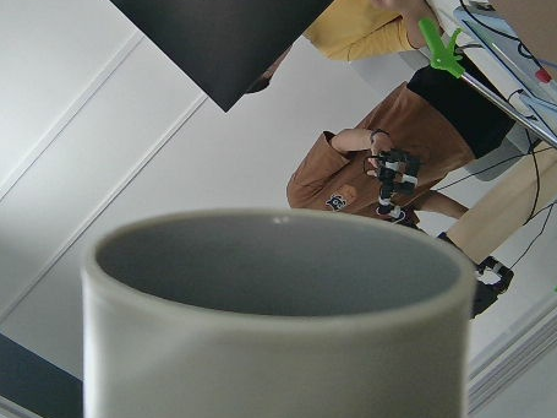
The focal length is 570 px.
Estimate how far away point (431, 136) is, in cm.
198.9
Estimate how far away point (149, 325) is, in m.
0.094
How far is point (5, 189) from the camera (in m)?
2.779
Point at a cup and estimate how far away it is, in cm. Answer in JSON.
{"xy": [227, 315], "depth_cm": 8.7}
